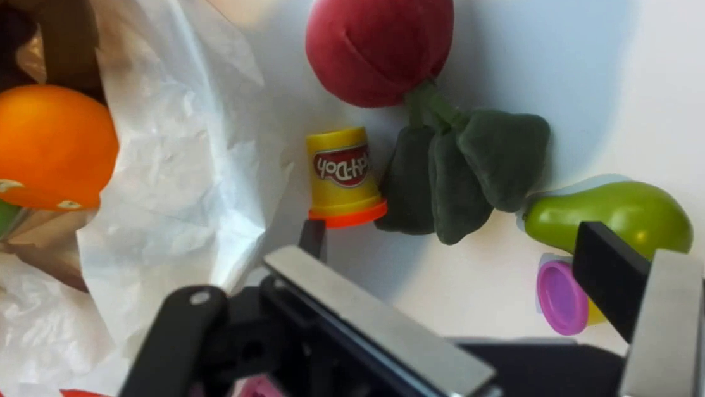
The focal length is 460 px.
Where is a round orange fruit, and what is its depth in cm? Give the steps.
Position in the image: (39, 144)
Edges: (24, 207), (52, 85)
Size in pixels = √((52 - 24)² + (207 - 85)²) = 125 px
True size ≈ 6.8 cm
Depth = focal length × true size / size in pixels = 460 × 6.8 / 125 = 25.0 cm
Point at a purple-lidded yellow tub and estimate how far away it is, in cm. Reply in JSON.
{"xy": [562, 297], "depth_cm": 33.0}
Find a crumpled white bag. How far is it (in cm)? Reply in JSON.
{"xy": [176, 156], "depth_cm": 24.4}
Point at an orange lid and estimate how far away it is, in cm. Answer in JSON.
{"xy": [349, 217], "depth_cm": 27.5}
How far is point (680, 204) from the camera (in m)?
0.337
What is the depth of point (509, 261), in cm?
34.5
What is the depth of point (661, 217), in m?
0.288
